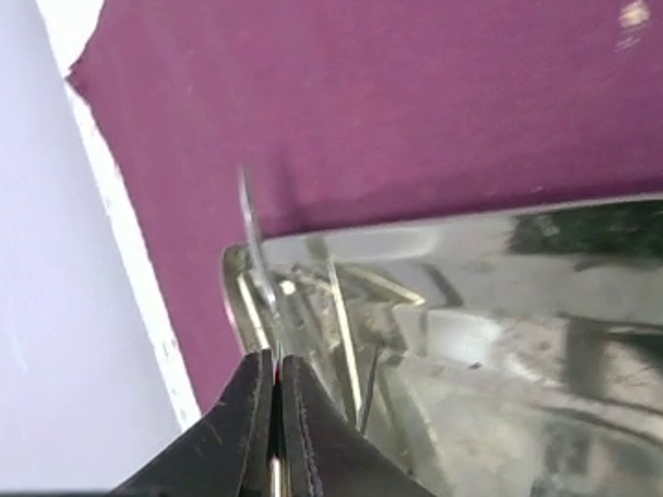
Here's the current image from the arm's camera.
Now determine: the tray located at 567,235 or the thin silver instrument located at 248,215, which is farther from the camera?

the thin silver instrument

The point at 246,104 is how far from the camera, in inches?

roughly 8.4 inches

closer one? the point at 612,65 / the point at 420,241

the point at 612,65

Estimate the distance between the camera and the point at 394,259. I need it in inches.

roughly 6.3 inches

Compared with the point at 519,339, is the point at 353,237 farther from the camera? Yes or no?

yes

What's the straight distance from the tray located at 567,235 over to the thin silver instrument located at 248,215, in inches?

roughly 5.2 inches

